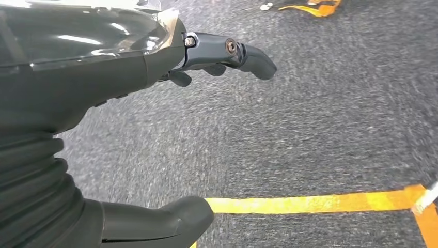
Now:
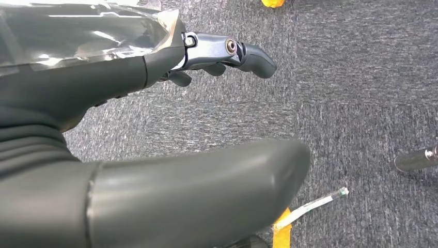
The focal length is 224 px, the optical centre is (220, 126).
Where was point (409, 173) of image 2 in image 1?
out of view
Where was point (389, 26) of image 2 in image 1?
out of view
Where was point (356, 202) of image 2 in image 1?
out of view
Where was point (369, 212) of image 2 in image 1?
out of view
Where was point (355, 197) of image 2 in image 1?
out of view
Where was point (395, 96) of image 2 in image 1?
out of view
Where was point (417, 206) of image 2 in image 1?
out of view
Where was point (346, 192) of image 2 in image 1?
out of view
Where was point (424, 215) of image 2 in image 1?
out of view
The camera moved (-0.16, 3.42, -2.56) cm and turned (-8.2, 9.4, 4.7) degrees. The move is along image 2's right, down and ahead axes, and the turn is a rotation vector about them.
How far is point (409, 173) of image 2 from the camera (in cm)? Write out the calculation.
Same point in image 1: out of view, so can't triangulate
Estimated depth ≈ 38.9 cm
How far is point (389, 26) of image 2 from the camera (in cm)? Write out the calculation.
Same point in image 1: out of view, so can't triangulate
Estimated depth ≈ 46.1 cm
